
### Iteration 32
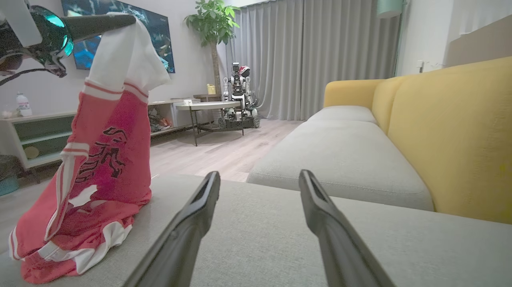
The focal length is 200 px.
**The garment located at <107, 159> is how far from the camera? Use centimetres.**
That's 35 cm.

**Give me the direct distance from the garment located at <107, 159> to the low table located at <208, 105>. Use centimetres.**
Roughly 193 cm.

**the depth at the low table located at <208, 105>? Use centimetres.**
217 cm.

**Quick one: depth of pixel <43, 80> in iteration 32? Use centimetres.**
Approximately 165 cm.

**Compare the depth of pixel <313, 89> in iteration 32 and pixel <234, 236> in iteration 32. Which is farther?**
Probably pixel <313, 89> in iteration 32.


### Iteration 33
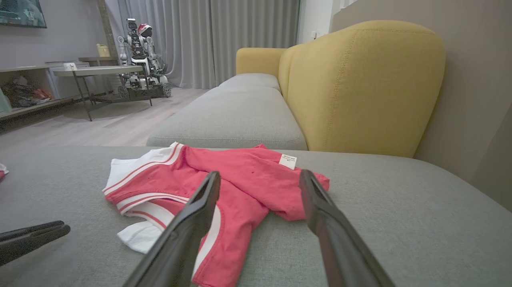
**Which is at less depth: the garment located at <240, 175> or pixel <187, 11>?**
The garment located at <240, 175> sits closer.


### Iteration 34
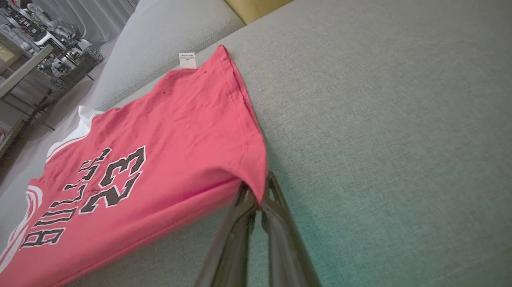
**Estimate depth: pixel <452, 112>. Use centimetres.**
It's roughly 15 cm from the lens.

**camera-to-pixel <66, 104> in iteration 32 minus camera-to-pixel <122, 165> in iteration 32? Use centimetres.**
It's 146 cm deeper.

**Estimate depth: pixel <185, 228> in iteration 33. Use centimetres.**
7 cm or so.


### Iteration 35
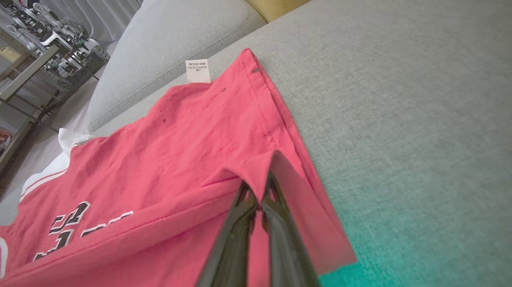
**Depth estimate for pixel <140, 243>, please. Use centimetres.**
12 cm from the camera.

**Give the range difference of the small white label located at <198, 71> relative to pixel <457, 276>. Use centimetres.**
Around 14 cm, I think.


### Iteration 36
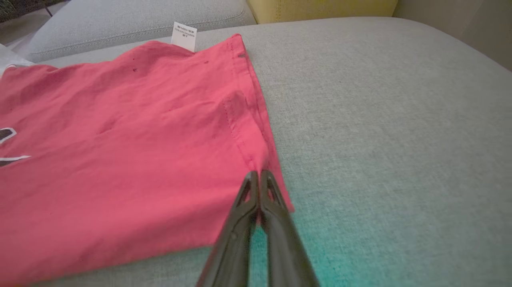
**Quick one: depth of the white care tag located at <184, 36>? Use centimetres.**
The camera is 22 cm from the white care tag located at <184, 36>.

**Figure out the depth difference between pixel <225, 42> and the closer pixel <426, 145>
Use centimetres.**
I'd say 7 cm.

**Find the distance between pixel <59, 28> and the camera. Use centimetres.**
Maybe 42 cm.

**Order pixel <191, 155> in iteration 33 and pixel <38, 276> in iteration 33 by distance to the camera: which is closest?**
Pixel <38, 276> in iteration 33 is closer.

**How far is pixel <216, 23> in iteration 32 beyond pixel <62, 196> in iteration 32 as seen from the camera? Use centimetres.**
Depth difference is 287 cm.

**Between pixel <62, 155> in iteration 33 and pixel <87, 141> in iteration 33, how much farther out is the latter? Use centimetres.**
103 cm farther.

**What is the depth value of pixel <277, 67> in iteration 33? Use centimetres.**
Close to 265 cm.

